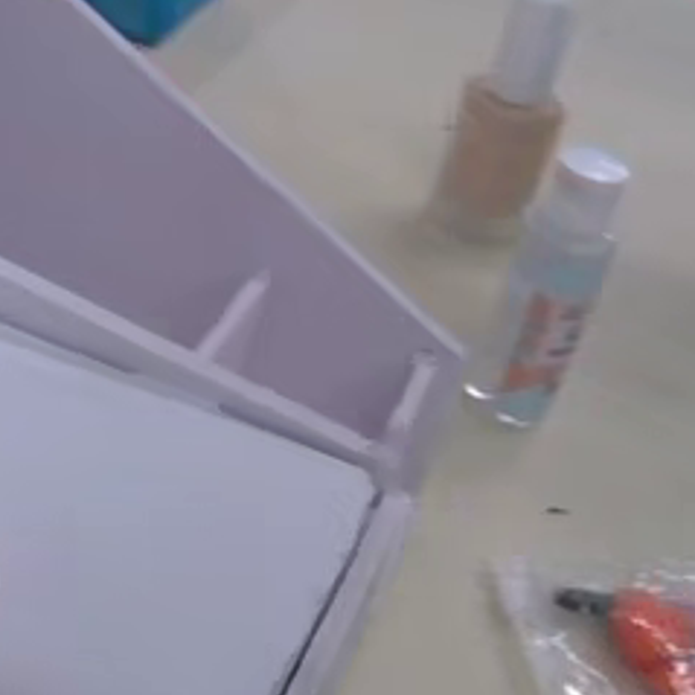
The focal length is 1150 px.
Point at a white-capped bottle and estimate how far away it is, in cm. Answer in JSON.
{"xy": [565, 251], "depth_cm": 36.4}
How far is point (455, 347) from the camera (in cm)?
33.2
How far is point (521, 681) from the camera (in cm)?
33.8
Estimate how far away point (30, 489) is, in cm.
20.4
